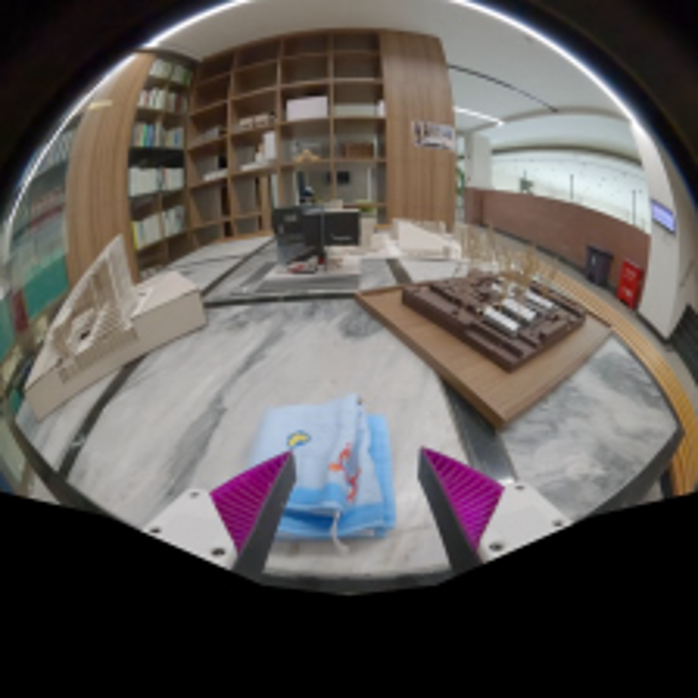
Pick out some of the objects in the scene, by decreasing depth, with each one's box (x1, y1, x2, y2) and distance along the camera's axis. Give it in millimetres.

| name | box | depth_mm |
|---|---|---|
| white box | [262, 131, 277, 162] | 2094 |
| white architectural model | [393, 218, 461, 259] | 1100 |
| brown architectural model | [402, 271, 586, 371] | 448 |
| wooden board | [355, 287, 611, 427] | 327 |
| blue folded towel | [249, 396, 396, 539] | 207 |

